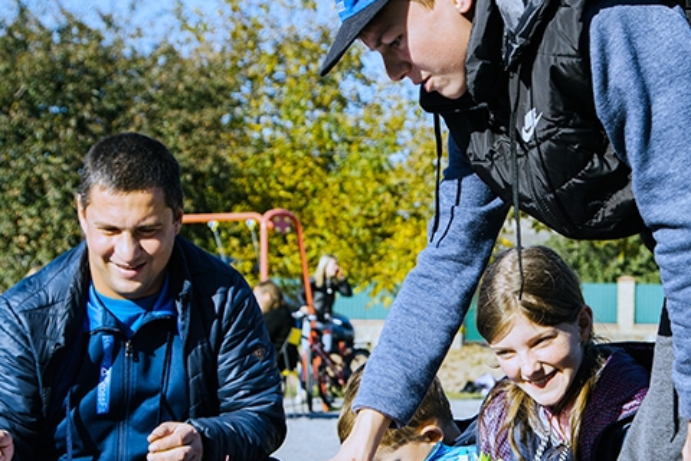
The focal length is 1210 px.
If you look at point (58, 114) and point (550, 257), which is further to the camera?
point (58, 114)

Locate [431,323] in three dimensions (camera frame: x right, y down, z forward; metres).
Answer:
(0.18, 0.19, 2.47)

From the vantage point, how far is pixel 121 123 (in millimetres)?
15810

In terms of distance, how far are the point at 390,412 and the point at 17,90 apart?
13.7 m

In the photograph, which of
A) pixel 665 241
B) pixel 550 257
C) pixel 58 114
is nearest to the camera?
pixel 665 241

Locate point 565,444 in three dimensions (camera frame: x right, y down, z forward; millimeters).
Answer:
(544, 529, 2939)

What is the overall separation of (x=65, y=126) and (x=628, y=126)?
1418 centimetres

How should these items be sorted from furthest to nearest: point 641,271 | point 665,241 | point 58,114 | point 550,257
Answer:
point 641,271 > point 58,114 > point 550,257 > point 665,241

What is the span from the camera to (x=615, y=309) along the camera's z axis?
26.2 meters

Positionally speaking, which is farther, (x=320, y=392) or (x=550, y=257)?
(x=320, y=392)

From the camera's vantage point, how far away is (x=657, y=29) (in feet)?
6.22

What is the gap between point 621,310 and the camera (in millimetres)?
25191

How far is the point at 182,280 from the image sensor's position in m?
3.27

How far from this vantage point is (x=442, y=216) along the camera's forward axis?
2565mm

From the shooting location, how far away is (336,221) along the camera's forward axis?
642 inches

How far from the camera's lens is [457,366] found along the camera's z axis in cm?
1592

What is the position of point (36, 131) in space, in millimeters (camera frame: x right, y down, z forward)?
(-3824, -1210, 15311)

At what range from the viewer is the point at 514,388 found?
3.16 m

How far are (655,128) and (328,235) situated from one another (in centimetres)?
1439

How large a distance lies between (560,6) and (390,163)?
14.1 meters

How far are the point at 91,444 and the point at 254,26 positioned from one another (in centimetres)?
1473

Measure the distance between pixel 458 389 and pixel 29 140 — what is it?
6.30 meters

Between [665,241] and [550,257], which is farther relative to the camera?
[550,257]
